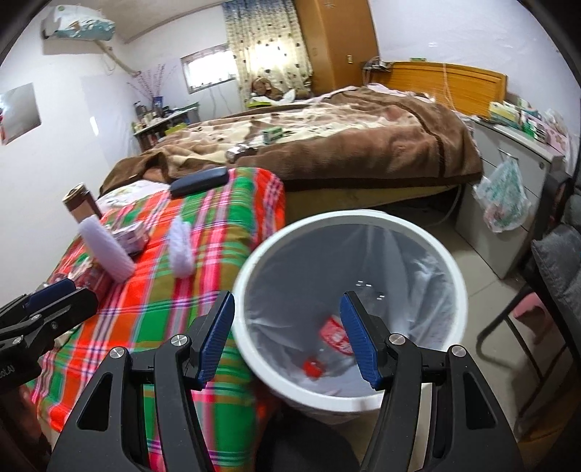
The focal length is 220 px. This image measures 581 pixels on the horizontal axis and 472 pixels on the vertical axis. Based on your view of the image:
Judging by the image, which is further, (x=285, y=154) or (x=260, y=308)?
(x=285, y=154)

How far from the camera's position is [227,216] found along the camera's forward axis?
0.339m

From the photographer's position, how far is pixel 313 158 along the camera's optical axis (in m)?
0.637

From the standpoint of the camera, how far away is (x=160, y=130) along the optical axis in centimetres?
205.8

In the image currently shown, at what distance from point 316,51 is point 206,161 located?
6.214ft

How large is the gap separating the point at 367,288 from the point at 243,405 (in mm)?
224

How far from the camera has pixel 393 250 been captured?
0.884 ft

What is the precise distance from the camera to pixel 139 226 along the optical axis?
308 mm

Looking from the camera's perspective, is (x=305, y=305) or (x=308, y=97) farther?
(x=308, y=97)

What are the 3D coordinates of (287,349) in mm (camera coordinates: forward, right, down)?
(258, 4, 134)

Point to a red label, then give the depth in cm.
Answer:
(336,336), 26.5 cm

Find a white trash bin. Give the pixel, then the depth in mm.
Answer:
[350,254], 297 mm

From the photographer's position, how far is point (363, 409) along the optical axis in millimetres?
115

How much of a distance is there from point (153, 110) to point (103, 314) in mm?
2749

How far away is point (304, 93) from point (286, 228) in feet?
8.025

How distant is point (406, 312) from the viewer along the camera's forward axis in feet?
0.897

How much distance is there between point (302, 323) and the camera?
289 millimetres

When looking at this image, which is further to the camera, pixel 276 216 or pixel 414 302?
pixel 276 216

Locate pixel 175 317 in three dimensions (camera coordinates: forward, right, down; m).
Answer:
(0.211, -0.117, 0.082)
